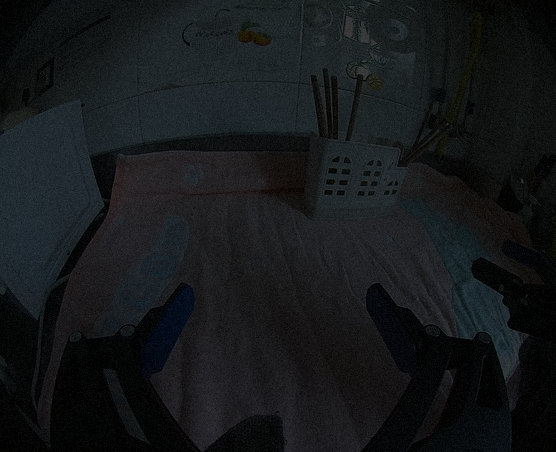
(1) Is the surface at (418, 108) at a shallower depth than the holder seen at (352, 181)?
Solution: no
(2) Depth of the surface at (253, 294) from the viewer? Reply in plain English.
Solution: 23.6 cm, roughly.
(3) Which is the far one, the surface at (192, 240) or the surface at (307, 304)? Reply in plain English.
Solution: That's the surface at (192, 240).
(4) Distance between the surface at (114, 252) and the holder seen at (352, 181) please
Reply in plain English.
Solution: About 40.6 cm apart.
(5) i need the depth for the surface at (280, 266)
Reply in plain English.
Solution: 27.4 cm from the camera.
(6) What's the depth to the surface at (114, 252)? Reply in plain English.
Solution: The surface at (114, 252) sits about 26.1 cm away.
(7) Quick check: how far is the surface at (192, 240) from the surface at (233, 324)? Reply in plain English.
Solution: I get 15.3 cm.
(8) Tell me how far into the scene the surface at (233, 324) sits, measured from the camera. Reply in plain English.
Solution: It's about 20.3 cm away.
